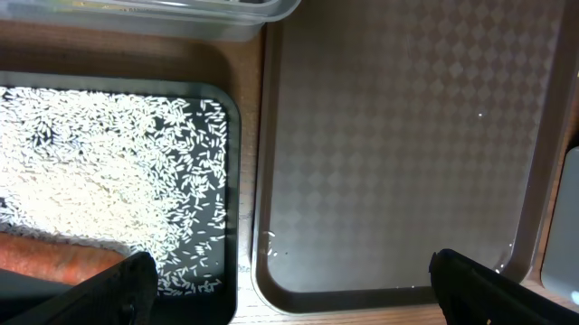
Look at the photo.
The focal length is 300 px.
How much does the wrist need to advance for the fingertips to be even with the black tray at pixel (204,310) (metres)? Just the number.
0.096
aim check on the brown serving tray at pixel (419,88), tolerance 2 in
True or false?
False
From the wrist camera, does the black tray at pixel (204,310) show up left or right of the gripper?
left
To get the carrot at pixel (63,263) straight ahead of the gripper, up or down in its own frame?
down
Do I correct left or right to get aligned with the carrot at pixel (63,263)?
left
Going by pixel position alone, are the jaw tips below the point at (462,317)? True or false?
False
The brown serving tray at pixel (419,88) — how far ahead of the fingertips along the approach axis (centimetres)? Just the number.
19.6
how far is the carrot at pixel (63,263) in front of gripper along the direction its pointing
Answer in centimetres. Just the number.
8.3
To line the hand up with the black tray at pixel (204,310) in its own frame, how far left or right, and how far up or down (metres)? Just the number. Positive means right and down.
(-0.073, 0.148)
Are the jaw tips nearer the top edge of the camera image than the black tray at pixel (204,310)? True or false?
True
